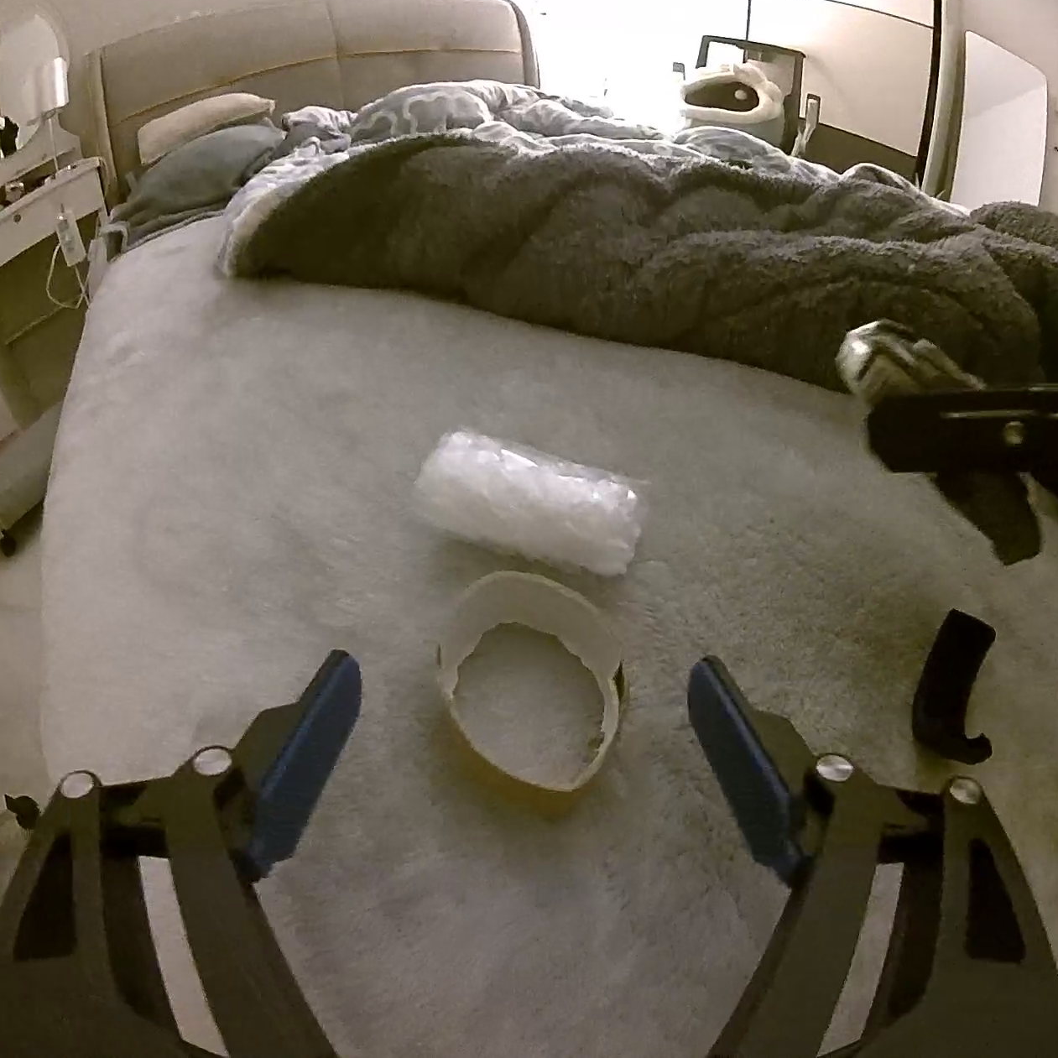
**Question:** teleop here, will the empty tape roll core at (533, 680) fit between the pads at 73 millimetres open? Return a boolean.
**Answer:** True

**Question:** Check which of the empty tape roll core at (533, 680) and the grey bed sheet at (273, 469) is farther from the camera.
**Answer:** grey bed sheet

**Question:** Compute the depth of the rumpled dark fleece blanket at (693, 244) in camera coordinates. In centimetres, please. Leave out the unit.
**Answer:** 22.6

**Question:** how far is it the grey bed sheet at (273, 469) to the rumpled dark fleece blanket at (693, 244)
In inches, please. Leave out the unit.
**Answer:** 8.9

